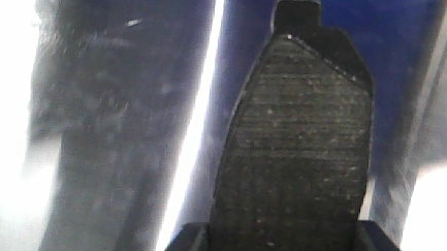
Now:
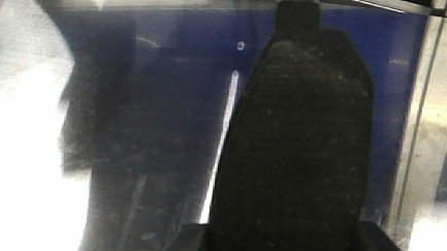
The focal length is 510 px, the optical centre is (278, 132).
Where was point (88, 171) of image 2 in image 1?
[57, 142]
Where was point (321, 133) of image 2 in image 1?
moved
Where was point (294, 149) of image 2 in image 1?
moved
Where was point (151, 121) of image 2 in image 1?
[131, 58]
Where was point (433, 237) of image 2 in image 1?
out of view
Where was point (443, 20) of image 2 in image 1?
out of view
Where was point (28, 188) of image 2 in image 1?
out of view
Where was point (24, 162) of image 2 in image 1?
out of view
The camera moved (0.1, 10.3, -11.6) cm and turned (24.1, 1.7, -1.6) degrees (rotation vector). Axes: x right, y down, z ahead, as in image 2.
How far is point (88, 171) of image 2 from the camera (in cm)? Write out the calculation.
In image 1: (57, 142)
Lens distortion: small
Corrected for the turn = (57, 142) rotated by (-24.1, -1.7, 1.6) degrees = (11, 367)
Disparity in y = 367 − 171 = 196 px
Pixels from centre = 367 − 132 = 235 px
Depth = (focal length × move down − pixels from centre × move ahead) / disparity = (510 × 10.3 − 235 × (-11.6)) / 196 = (5253 − (-2726)) / 196 = 7979 / 196 = 40.7 cm
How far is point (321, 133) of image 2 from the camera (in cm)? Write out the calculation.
In image 1: it moved, so can't triangulate
Estimated depth ≈ 11.7 cm
